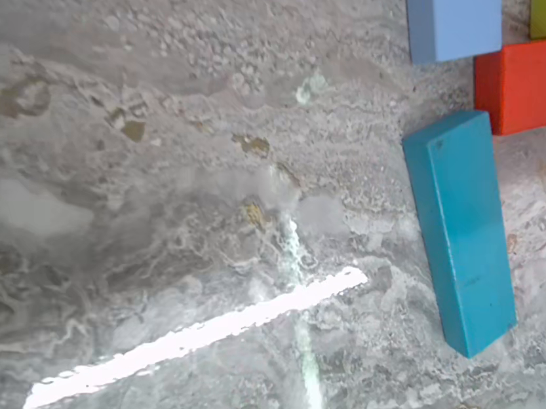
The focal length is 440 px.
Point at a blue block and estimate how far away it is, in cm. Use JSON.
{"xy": [450, 160], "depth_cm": 15.4}
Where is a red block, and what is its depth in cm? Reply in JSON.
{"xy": [542, 80], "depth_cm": 16.5}
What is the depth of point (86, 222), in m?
0.12
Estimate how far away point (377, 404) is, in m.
0.19
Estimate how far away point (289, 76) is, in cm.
13.5
